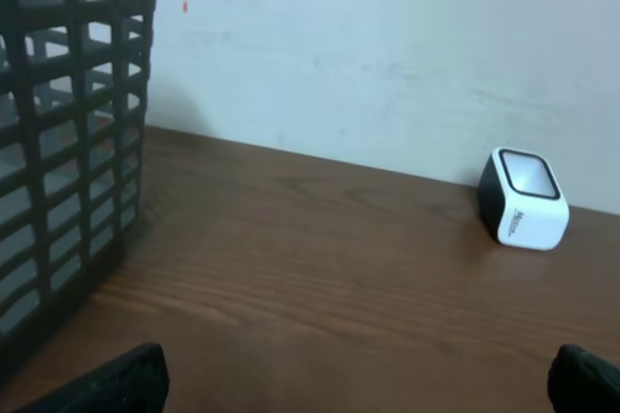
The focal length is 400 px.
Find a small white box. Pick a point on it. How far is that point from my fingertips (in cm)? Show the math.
Where the fingertips would meet: pixel (352, 366), depth ≈ 9.5 cm
Small white box: pixel (522, 204), depth ≈ 48.4 cm
Ahead = object depth - fingertip depth = 48.4 - 9.5 = 38.9 cm
Right of the fingertips ≈ 20.0 cm
Down from the fingertips ≈ -5.8 cm
Straight-line distance = √(ahead² + right² + down²) = √(38.9² + 20.0² + (-5.8)²) = 44.1 cm
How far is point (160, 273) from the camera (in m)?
0.344
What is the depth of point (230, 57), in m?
0.548
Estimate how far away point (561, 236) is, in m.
0.506
